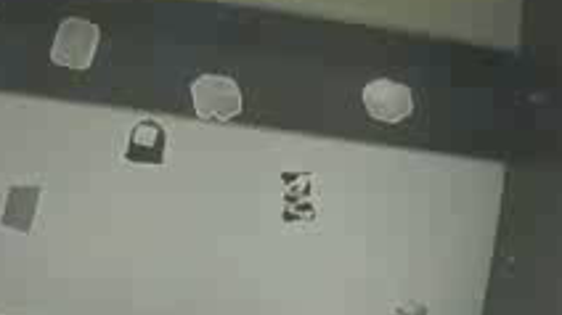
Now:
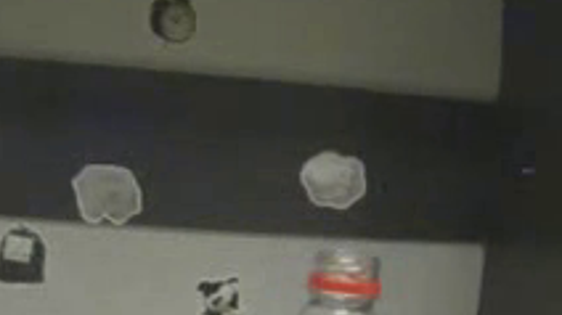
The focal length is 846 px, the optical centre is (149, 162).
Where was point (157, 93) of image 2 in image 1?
[259, 27]
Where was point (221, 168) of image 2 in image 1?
[303, 85]
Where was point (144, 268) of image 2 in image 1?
[240, 158]
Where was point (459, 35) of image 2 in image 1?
out of view
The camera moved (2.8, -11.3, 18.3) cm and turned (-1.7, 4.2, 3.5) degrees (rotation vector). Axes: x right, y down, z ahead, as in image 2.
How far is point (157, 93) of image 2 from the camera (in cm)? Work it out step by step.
Match in image 1: (259, 27)
Lens distortion: too large to triangulate
Depth ≈ 57.7 cm
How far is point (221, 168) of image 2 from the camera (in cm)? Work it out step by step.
Match in image 1: (303, 85)
Lens distortion: too large to triangulate
Depth ≈ 57.9 cm
